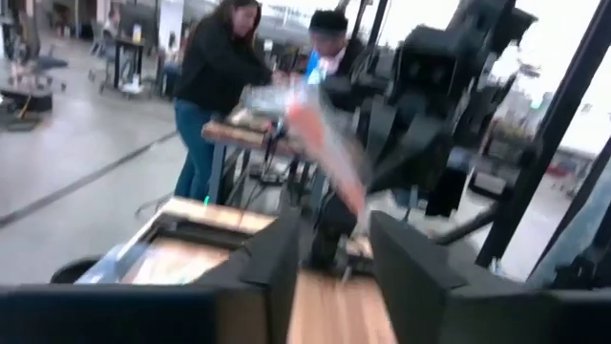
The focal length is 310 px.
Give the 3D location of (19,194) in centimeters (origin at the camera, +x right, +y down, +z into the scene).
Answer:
(-204.4, 14.2, 217.2)

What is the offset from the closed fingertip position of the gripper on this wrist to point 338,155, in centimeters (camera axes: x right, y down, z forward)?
(0.4, -2.8, 3.6)

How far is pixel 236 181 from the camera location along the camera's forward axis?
268.1 centimetres

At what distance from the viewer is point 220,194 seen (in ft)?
6.235

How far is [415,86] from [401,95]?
13 mm

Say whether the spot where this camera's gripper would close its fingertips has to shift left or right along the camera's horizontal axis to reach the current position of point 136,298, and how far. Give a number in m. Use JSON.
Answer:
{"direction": "left", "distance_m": 0.030}

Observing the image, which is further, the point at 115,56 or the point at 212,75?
the point at 115,56

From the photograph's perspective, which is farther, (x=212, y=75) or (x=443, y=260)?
(x=212, y=75)

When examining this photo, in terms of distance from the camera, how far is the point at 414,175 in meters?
0.232

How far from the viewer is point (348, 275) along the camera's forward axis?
0.686 metres

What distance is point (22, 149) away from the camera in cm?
279.5

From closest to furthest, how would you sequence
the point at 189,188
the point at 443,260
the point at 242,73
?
the point at 443,260 < the point at 242,73 < the point at 189,188

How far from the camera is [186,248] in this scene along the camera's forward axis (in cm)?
65.3

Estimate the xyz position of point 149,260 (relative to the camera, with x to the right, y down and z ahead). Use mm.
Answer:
(-264, 143, 513)

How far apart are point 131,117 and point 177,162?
66.11 inches

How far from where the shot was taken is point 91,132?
354.2cm

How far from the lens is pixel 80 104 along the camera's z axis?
4364mm

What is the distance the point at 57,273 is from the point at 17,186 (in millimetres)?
2501

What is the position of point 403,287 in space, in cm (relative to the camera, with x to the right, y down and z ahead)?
(2.4, 2.8, 7.7)

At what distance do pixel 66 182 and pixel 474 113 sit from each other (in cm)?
304.3

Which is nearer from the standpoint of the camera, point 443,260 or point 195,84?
point 443,260

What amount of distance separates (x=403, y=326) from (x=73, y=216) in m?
2.588

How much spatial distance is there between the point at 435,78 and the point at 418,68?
0.051 ft

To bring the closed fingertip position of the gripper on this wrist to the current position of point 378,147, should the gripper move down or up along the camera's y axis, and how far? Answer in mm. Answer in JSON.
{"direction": "up", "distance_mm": 40}

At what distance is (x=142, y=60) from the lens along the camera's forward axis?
17.218 ft

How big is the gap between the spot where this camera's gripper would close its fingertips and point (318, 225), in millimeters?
594

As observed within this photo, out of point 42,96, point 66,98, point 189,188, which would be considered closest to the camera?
point 189,188
